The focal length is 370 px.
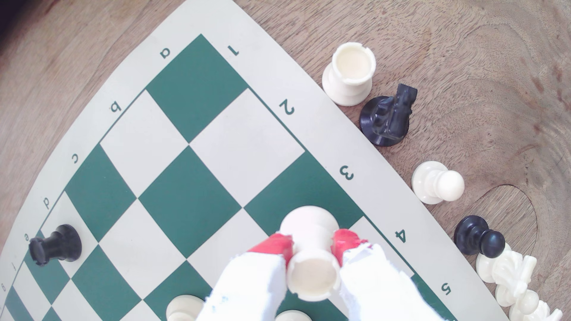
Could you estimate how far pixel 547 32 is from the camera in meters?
0.153

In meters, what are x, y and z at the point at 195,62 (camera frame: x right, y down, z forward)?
(-0.049, -0.049, 0.160)

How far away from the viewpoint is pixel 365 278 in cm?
9.0

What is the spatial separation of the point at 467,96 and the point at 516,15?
6.9 centimetres

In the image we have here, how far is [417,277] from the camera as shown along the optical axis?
156 mm

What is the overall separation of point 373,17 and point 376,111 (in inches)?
2.03

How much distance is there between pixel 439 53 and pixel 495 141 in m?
0.051

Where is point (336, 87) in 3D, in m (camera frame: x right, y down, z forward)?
(0.015, -0.033, 0.145)

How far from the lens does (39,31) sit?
165 millimetres

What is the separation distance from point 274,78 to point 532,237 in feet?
0.511

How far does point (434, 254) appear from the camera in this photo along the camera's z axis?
15.5 centimetres

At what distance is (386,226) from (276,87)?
78 millimetres

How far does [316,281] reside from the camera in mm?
104

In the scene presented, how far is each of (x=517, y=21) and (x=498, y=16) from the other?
0.015 m

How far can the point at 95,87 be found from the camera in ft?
0.535

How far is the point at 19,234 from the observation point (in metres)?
0.166

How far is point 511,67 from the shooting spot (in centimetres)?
15.5

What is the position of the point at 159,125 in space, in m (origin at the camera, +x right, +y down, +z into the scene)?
(-0.066, -0.020, 0.161)
